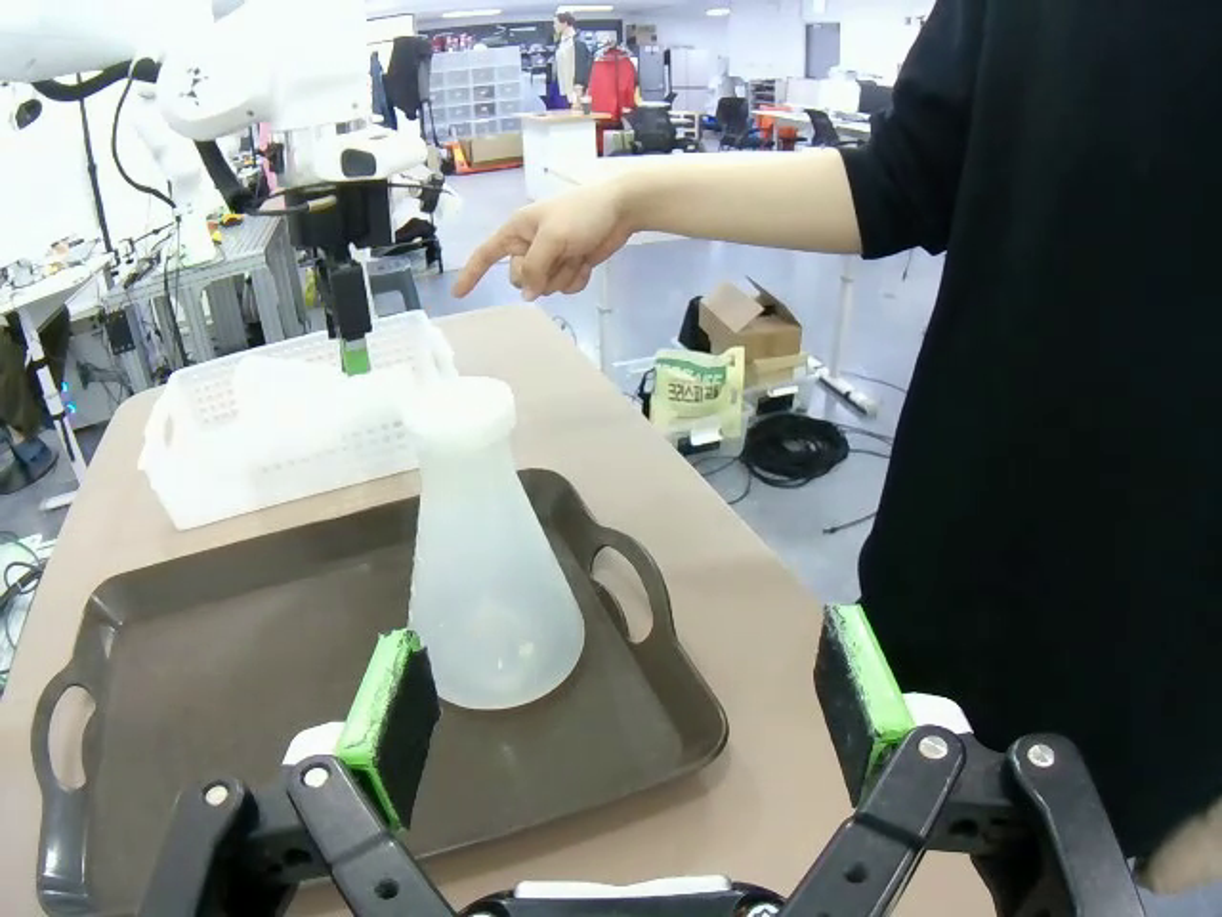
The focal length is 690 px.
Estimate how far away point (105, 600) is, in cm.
41.1
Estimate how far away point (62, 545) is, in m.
0.50
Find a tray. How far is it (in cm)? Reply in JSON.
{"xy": [210, 654], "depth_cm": 39.8}
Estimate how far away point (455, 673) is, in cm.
35.0
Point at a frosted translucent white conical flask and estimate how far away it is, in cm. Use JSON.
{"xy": [493, 612], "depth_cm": 33.6}
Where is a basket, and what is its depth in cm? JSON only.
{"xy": [214, 463], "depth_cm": 49.5}
